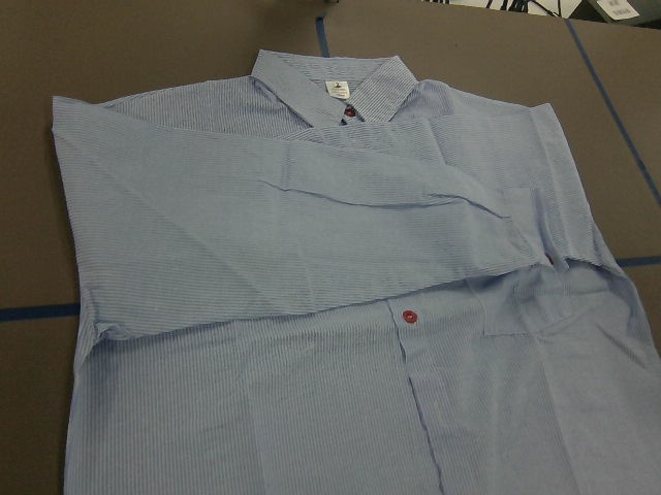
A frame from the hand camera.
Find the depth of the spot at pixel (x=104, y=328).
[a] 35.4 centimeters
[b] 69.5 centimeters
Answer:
[a]
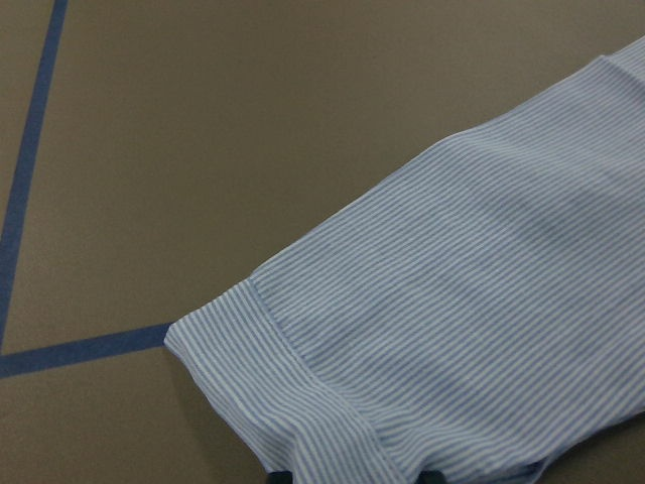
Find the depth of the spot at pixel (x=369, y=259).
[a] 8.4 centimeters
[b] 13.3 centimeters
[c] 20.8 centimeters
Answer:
[c]
